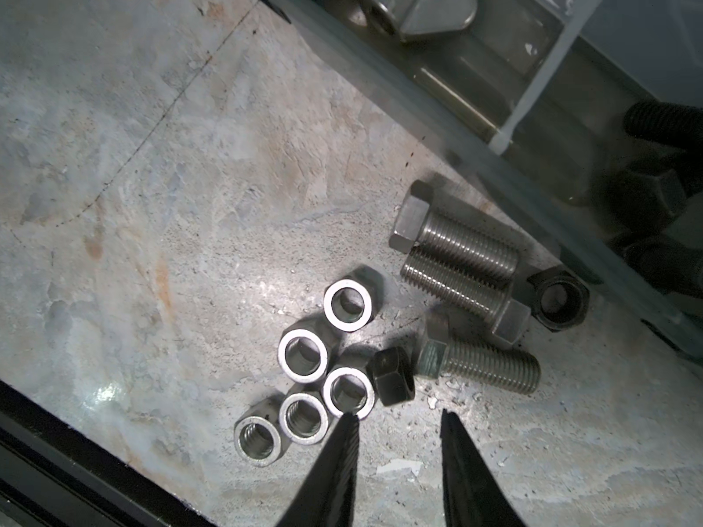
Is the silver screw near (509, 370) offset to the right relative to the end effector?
yep
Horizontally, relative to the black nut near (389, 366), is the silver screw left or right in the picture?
right
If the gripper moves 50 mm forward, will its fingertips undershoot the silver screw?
nope
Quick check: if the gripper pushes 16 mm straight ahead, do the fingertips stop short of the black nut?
yep
